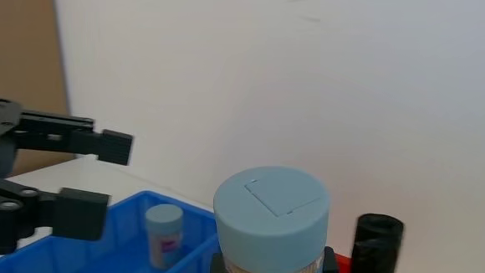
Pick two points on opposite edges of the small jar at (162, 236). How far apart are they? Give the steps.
Real size ≈ 4.7 cm
Endpoints: (147, 236), (182, 236)
Size in the image = 182 - 147 = 35 px
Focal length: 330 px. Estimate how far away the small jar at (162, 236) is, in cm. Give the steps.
Distance from the camera = focal length · real size / size in the image = 330 · 4.7 / 35 = 44.3 cm
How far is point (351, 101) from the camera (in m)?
0.454
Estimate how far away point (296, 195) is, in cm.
12.9
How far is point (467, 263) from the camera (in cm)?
43.8
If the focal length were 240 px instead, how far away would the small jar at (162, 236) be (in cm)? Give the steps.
Distance from the camera = focal length · real size / size in the image = 240 · 4.7 / 35 = 32.2 cm
